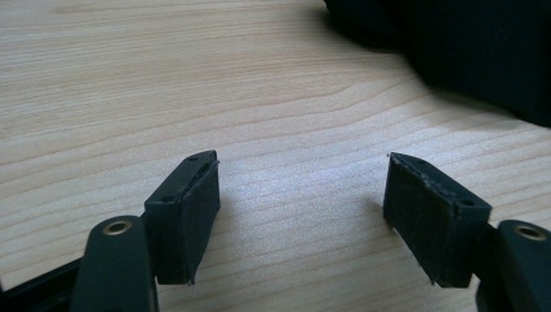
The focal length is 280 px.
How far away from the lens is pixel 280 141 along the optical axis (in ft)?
0.399

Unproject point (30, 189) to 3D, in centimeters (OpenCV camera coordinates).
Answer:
(-9.6, 1.3, 10.9)

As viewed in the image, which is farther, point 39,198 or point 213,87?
point 213,87

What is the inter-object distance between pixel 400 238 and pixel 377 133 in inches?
1.80

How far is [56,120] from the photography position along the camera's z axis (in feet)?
0.413

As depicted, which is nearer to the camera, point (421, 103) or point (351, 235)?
point (351, 235)

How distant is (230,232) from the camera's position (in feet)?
0.335

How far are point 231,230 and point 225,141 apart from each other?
39mm

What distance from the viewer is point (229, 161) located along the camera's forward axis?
117 millimetres

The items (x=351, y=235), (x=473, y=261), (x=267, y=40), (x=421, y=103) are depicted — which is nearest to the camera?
(x=473, y=261)

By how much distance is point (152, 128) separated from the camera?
0.124 m

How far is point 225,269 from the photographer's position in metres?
0.096

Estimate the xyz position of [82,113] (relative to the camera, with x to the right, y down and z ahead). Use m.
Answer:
(-0.088, -0.020, 0.128)

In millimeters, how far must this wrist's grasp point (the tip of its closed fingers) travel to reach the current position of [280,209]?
17

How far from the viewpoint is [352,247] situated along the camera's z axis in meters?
0.100

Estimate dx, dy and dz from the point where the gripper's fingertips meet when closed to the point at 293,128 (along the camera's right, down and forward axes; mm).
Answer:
(-2, -20, 11)

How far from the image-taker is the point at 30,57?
147 mm

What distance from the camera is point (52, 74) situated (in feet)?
0.460

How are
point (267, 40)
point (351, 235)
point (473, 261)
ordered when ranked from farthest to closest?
point (267, 40) > point (351, 235) > point (473, 261)

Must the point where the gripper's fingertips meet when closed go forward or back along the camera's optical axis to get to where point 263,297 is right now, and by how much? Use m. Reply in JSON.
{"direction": "back", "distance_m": 0.022}

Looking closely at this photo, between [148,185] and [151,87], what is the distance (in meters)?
0.052

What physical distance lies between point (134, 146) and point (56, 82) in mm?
60

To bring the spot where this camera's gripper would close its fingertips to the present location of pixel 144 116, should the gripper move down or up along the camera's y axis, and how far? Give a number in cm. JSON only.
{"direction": "up", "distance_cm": 2.6}

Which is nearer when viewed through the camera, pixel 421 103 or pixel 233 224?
pixel 233 224

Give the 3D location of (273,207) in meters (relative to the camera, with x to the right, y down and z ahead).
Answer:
(-0.001, 0.019, 0.106)

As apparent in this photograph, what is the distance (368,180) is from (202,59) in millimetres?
102

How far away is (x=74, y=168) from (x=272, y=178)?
80mm
